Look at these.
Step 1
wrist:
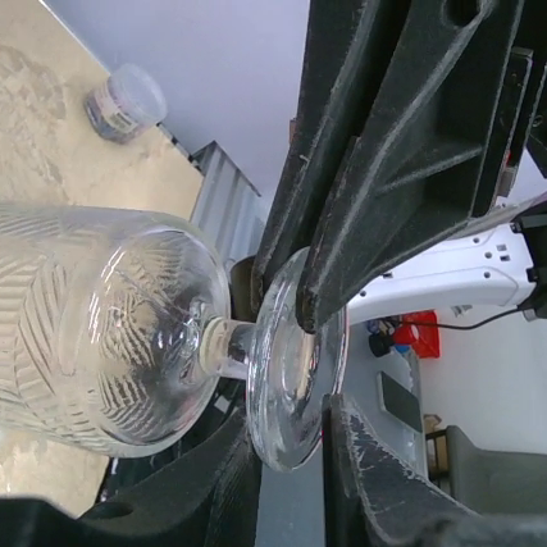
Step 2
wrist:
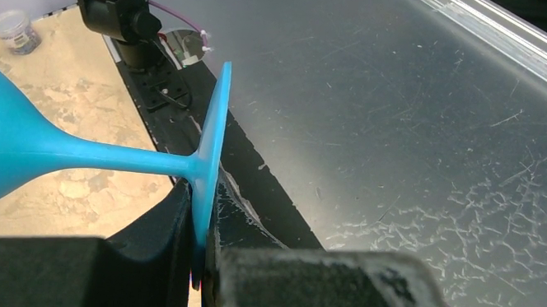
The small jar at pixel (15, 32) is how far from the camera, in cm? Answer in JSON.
{"value_cm": 59.3}

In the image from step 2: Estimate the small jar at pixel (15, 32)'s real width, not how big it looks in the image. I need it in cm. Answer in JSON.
{"value_cm": 5.5}

